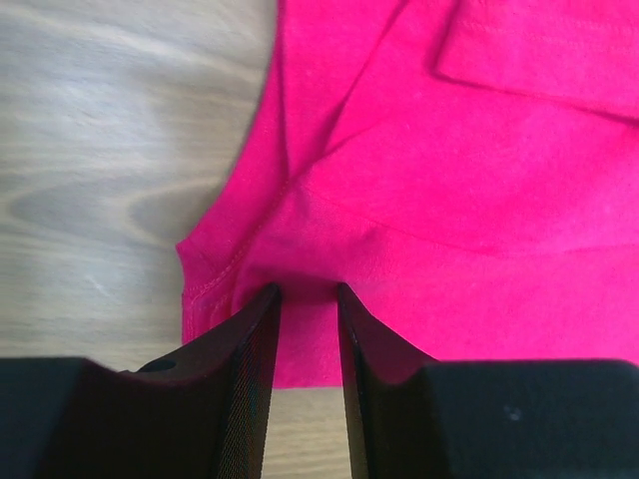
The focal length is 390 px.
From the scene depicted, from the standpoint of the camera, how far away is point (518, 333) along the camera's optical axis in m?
0.180

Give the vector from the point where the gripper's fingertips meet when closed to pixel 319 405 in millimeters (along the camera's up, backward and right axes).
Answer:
(-58, -31, 5)

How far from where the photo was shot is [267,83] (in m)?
0.132

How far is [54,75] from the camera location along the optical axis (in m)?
0.119

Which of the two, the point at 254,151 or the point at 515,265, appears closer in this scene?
the point at 254,151

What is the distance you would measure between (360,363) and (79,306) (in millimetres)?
114

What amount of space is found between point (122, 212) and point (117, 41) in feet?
0.178

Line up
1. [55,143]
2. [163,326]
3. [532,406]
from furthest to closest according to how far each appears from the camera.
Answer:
1. [163,326]
2. [55,143]
3. [532,406]

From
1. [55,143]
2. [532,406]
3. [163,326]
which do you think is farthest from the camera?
[163,326]

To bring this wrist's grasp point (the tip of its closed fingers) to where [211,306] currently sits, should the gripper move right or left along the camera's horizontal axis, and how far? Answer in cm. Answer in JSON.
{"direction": "left", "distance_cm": 3.6}

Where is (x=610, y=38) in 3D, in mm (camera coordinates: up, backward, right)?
(73, -137, 102)

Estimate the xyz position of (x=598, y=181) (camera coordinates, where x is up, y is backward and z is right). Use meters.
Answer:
(0.025, -0.152, 0.109)

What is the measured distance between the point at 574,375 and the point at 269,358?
0.313 feet

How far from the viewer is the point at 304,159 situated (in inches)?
5.41

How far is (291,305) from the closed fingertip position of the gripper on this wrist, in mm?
11

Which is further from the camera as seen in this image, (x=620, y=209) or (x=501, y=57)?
(x=620, y=209)

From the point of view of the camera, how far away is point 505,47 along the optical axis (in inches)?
5.21

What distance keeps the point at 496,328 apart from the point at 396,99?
111 millimetres

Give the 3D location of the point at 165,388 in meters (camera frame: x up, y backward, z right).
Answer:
(-0.016, -0.044, -0.018)

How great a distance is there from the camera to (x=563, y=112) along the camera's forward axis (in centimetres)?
14.5

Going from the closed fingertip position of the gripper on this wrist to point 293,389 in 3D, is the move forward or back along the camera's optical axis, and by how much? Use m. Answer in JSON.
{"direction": "forward", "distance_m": 0.025}

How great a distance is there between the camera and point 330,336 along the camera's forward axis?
16.4 centimetres

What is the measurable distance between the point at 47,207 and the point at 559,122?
7.27 inches

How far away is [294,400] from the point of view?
0.176m

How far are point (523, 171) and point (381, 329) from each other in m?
0.093

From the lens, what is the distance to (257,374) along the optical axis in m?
0.096
